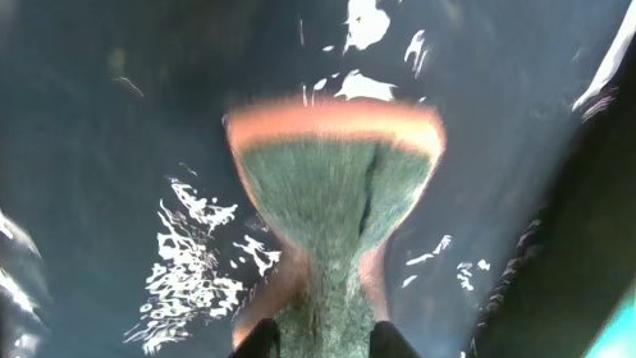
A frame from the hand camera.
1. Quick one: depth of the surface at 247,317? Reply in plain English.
Measured from the camera, the surface at 247,317 is 14.6 cm away.
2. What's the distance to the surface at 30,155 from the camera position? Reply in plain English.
Seen from the camera, the surface at 30,155 lies at a depth of 11.6 cm.
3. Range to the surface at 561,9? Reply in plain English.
The estimated depth of the surface at 561,9 from the camera is 10.7 cm.
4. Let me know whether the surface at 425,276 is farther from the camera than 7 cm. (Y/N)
Y
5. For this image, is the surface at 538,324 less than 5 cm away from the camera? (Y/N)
N
